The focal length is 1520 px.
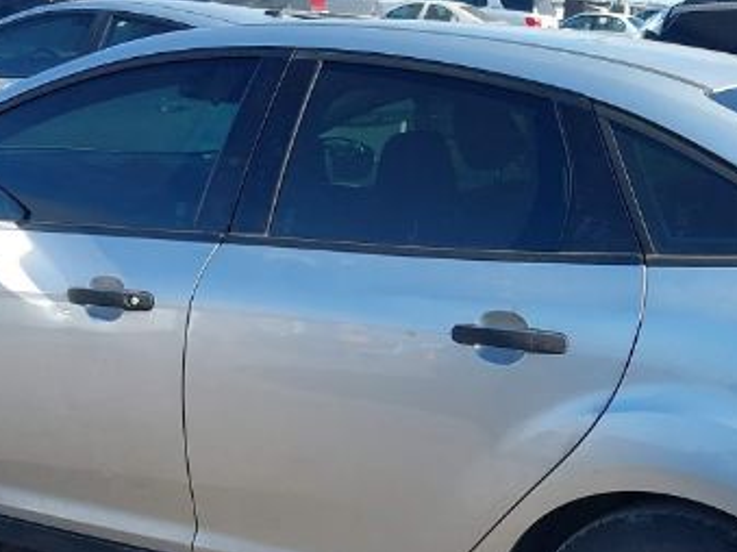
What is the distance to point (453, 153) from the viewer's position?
365 centimetres

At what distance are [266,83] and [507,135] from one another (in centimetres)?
73

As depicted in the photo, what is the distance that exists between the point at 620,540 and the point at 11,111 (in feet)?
7.25

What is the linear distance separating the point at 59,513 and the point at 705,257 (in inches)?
75.5

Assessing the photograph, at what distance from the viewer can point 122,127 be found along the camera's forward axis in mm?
4291

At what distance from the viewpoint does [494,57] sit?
146 inches

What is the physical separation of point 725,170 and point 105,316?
1.62 meters

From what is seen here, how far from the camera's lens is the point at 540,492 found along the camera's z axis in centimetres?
328

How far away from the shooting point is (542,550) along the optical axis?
3414 mm

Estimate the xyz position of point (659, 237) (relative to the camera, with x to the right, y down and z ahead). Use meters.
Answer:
(0.64, -0.08, 3.30)

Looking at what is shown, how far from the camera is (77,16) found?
9.81 m

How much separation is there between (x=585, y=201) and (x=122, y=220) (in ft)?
4.30

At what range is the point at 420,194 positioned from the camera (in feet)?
12.0

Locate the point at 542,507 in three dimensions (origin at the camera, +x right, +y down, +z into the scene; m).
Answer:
(0.38, 0.51, 3.29)

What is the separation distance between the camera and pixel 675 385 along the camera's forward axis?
312cm

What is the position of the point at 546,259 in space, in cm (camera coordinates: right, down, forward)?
(40, -4, 339)

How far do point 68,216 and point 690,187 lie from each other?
5.71 ft

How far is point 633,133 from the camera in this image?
342 centimetres
